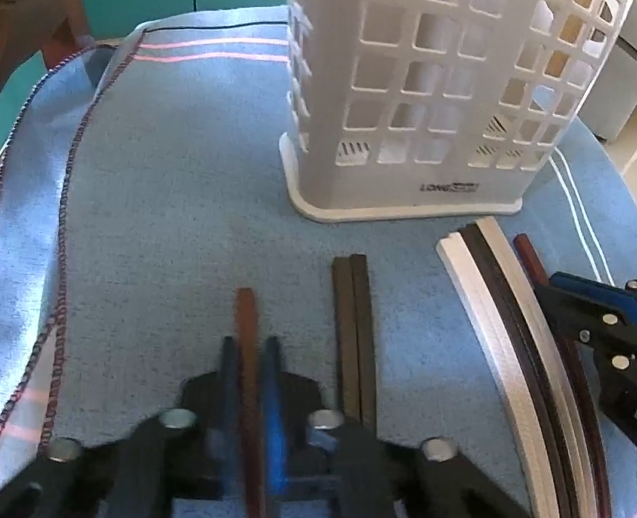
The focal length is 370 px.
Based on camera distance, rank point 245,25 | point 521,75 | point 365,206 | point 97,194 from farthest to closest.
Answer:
point 245,25 > point 365,206 > point 97,194 > point 521,75

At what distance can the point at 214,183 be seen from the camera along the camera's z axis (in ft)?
0.512

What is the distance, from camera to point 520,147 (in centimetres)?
14.3

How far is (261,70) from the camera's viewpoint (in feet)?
0.681

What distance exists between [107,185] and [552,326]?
213 millimetres

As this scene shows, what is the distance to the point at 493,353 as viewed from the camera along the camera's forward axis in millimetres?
136

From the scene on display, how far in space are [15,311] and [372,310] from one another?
0.143 m

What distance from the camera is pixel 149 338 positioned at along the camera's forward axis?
0.114 meters

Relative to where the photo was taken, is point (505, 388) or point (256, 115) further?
point (256, 115)

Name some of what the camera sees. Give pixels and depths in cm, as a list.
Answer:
- blue striped cloth (169, 183): 14.9 cm
- reddish-brown chopstick (246, 316): 12.8 cm
- white perforated utensil holder (438, 70): 10.6 cm

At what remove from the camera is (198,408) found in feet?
0.267

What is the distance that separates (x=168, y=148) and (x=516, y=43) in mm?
156

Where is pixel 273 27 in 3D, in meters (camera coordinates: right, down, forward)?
(-0.026, -0.169, 0.230)

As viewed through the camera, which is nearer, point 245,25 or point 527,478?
point 527,478

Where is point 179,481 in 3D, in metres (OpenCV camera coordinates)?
(-0.026, 0.045, 0.060)

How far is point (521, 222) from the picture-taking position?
18.2 centimetres

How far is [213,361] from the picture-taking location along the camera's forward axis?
11.7cm
